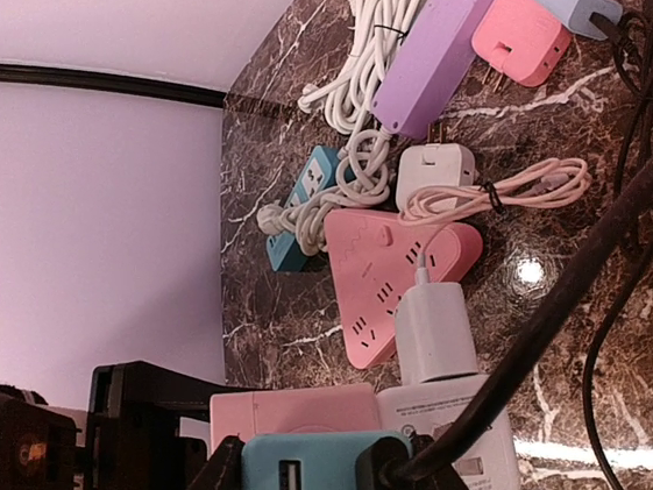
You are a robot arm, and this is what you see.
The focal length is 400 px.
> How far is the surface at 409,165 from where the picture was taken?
roughly 30.4 centimetres
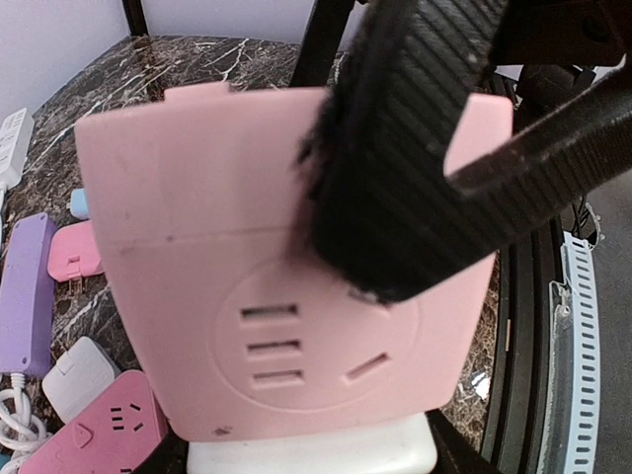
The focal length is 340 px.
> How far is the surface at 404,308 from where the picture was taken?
roughly 4.6 centimetres
